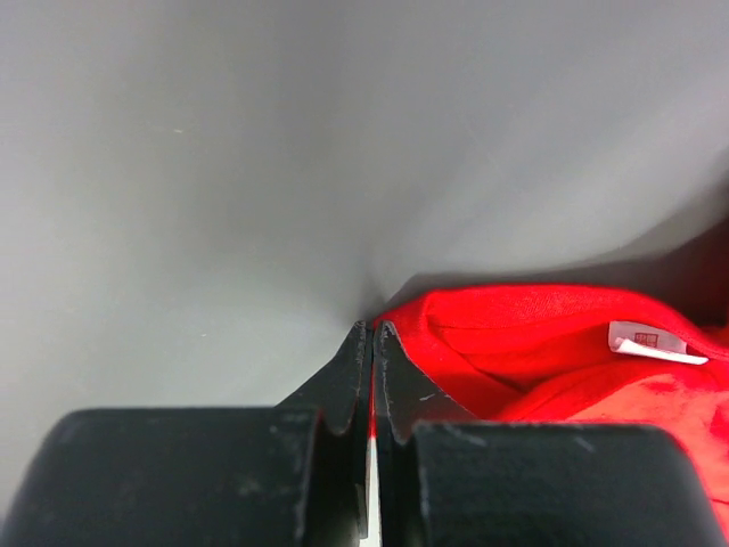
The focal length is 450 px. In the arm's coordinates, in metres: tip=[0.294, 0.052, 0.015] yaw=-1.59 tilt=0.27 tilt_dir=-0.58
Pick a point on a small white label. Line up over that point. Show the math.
Small white label: at (631, 339)
Going straight down, the gripper lands at: (371, 322)
Offset right in the picture ≈ 0.084 m
Offset up in the picture ≈ 0.000 m
Picture right, in the arm's axes = (cos(yaw), sin(yaw)) = (cos(-1.59), sin(-1.59)) = (-0.019, -1.000)
Picture up, in the arm's axes = (-sin(yaw), cos(yaw)) = (1.000, -0.019)
Move = offset right × picture right + offset up × picture up = 0.084 × (-0.019, -1.000) + 0.000 × (1.000, -0.019) = (-0.002, -0.084) m
New position = tip + move = (0.294, 0.052) + (-0.002, -0.084) = (0.292, -0.032) m
Length of the move = √((-0.002)² + (-0.084)²) = 0.084 m
Lined up to begin with (within 0.02 m)? 0.084 ≥ 0.02, so no
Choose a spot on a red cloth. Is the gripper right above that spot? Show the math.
Red cloth: at (519, 352)
Going straight down, the gripper lands at: (371, 322)
Offset right in the picture ≈ 0.050 m
Offset up in the picture ≈ -0.009 m
Picture right, in the arm's axes = (cos(yaw), sin(yaw)) = (cos(-1.59), sin(-1.59)) = (-0.019, -1.000)
Picture up, in the arm's axes = (-sin(yaw), cos(yaw)) = (1.000, -0.019)
Move = offset right × picture right + offset up × picture up = 0.050 × (-0.019, -1.000) + (-0.009) × (1.000, -0.019) = (-0.010, -0.050) m
New position = tip + move = (0.294, 0.052) + (-0.010, -0.050) = (0.284, 0.002) m
Length of the move = √((-0.010)² + (-0.050)²) = 0.051 m
Lined up (within 0.02 m)? 0.051 ≥ 0.02, so no
